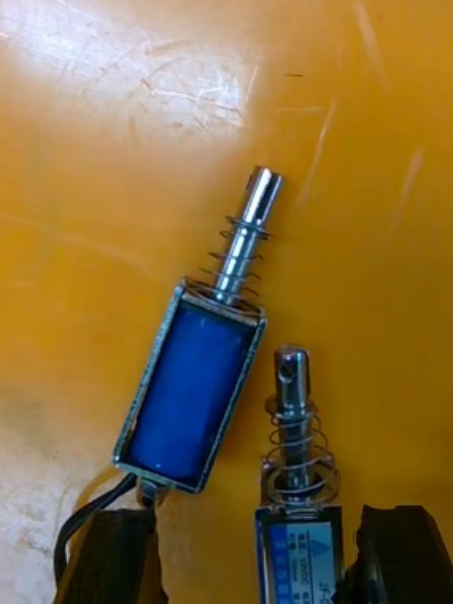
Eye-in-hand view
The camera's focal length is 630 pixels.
Tell me the distance from the viewpoint to the surface at (16, 383).
=> Somewhere near 11.9 centimeters.
How far is it from the surface at (16, 383) over to the surface at (29, 590)?
=> The distance is about 4.2 centimeters.
i need the depth for the surface at (358, 321)
=> Estimated at 10.9 centimeters.
Guess how far the surface at (224, 523) is from the lens.
=> Approximately 12.2 centimeters.
From the camera's viewpoint, is the surface at (29, 590) closer in than the surface at (124, 550)?
=> No.
Camera-to-surface at (442, 255) range?
=> It's 10.5 centimeters away.
Could you estimate how far the surface at (248, 38) is from the camera?
=> It's 9.9 centimeters away.
